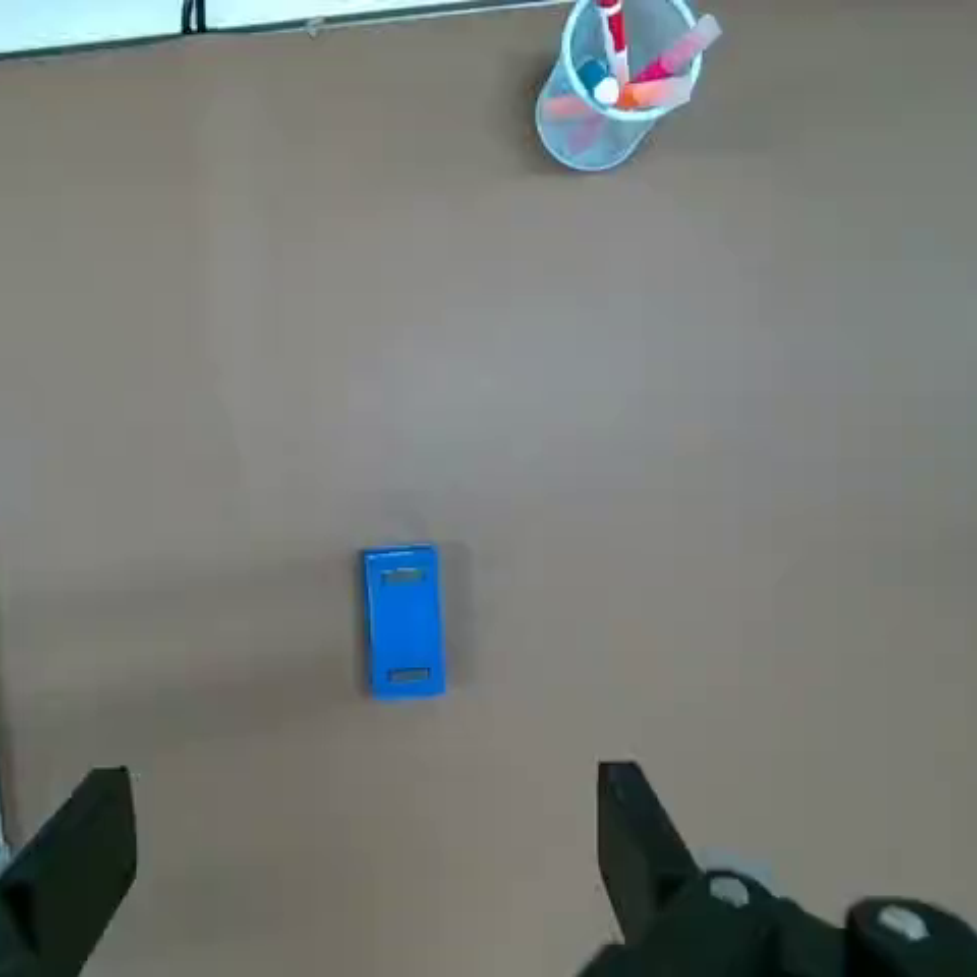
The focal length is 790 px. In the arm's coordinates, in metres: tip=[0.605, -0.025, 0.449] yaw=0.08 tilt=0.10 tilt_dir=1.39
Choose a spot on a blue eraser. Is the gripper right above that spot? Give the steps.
Blue eraser: at (401, 575)
Going straight down, the gripper lands at: (391, 560)
Error right in the image ≈ 0.008 m
Error up in the image ≈ -0.010 m
Image right, in the arm's axes = (cos(yaw), sin(yaw)) = (cos(0.08), sin(0.08)) = (0.997, 0.080)
Image up, in the arm's axes = (-sin(yaw), cos(yaw)) = (-0.080, 0.997)
Move = error right × image right + error up × image up = 0.008 × (0.997, 0.080) + (-0.010) × (-0.080, 0.997) = (0.009, -0.009) m
New position = tip + move = (0.605, -0.025) + (0.009, -0.009) = (0.614, -0.034) m
Distance to move = √(0.009² + (-0.009)²) = 0.013 m
Lined up (within 0.02 m)? 0.013 < 0.02, so yes
